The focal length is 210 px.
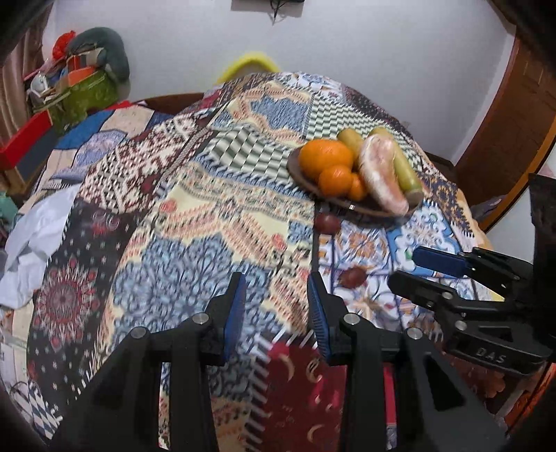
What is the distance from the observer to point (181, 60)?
0.956 meters

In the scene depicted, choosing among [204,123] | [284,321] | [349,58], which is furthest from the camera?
[349,58]

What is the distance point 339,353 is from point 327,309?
23 millimetres

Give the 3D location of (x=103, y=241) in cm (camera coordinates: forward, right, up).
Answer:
(17.0, -18.7, -1.8)

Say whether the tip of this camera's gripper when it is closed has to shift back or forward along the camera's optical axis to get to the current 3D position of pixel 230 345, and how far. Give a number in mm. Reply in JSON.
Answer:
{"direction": "back", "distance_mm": 59}

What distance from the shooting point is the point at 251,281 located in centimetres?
16.2

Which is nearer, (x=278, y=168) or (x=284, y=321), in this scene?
(x=284, y=321)

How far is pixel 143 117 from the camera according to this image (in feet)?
2.050

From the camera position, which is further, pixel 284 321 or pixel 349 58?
pixel 349 58

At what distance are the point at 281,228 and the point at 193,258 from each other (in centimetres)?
8.6

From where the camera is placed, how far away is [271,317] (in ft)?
0.480

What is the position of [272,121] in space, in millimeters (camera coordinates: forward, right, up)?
(362, -11, 189)

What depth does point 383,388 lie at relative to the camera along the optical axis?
0.041m

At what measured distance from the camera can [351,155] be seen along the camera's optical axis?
0.242 meters

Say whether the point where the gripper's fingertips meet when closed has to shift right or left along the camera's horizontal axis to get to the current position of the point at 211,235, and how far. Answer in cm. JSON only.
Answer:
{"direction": "left", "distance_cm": 5.8}

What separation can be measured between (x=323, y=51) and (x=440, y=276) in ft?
4.624

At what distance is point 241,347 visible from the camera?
0.410ft

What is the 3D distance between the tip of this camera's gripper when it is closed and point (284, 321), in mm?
40

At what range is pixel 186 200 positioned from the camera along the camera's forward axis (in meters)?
0.193

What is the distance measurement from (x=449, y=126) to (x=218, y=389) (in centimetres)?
232.5

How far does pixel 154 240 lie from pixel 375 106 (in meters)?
0.654

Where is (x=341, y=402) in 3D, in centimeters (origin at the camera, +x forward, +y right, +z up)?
(10.5, 4.4, -12.5)

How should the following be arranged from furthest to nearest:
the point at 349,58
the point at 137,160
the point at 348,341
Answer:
the point at 349,58, the point at 137,160, the point at 348,341

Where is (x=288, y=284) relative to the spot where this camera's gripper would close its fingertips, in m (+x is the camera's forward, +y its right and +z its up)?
(0.037, 0.008, -0.014)

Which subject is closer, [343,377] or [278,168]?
[343,377]

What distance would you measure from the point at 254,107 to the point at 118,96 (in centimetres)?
147.1

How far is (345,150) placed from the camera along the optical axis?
0.782 ft
